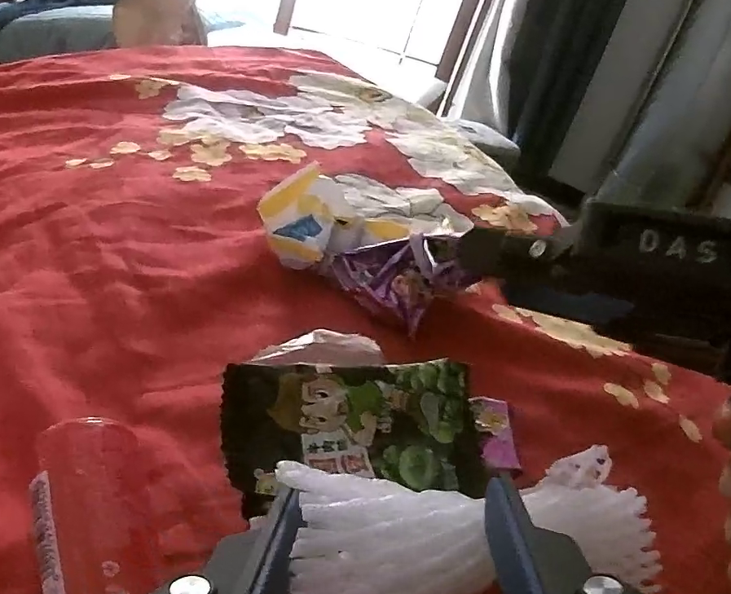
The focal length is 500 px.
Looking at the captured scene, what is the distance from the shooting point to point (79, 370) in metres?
0.16

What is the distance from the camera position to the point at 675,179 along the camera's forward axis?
1.57m

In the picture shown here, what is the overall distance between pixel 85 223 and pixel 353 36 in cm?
230.7

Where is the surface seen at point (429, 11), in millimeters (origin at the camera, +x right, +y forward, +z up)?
(270, 2019, 1322)

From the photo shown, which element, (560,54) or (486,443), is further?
(560,54)

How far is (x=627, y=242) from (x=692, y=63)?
1.81 metres

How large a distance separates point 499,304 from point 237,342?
138 mm

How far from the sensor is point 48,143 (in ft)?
0.92

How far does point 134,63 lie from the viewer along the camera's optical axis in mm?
463

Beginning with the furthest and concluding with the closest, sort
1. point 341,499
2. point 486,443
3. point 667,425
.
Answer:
point 667,425, point 486,443, point 341,499

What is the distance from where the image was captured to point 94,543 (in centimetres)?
9.2

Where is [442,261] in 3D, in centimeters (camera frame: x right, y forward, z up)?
(3.2, 20.7, 1.5)

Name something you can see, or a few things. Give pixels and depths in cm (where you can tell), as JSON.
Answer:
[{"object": "green snack wrapper", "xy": [346, 428], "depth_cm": 14.6}, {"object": "yellow wrapper", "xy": [310, 224], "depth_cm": 22.3}, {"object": "small purple wrapper", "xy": [495, 436], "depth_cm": 15.3}, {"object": "red plastic tube-like wrapper", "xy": [85, 509], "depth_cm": 9.8}, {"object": "white foam fruit net", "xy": [432, 550]}]

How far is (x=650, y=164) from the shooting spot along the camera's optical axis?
1575mm

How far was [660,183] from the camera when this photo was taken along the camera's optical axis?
1596 mm

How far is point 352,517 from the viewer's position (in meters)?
0.11

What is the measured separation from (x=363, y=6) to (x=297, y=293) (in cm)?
231.6

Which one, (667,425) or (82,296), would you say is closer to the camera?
(82,296)
